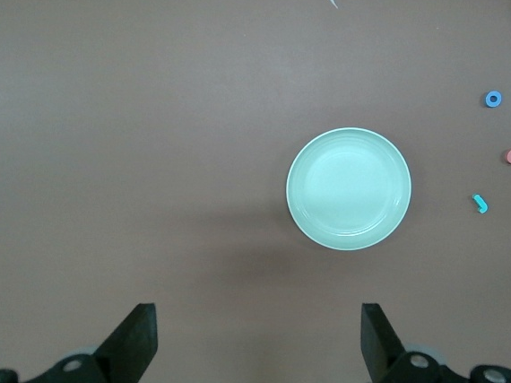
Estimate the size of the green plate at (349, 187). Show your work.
True size ≈ 19.7 cm
Edge pixels: (286, 188), (411, 188)
Size in the image = 411 - 286 = 125 px
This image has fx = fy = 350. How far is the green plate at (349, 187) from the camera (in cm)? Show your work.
Depth = focal length * true size / size in the image = 350 * 19.7 / 125 = 55.2 cm
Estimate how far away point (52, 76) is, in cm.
55.7
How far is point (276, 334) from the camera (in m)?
0.61
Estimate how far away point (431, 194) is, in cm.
57.5
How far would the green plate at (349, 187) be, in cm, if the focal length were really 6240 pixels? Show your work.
Depth = focal length * true size / size in the image = 6240 * 19.7 / 125 = 983.4 cm
